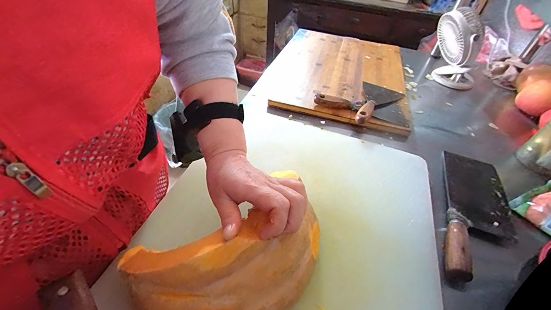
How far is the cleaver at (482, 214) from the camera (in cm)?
41.1
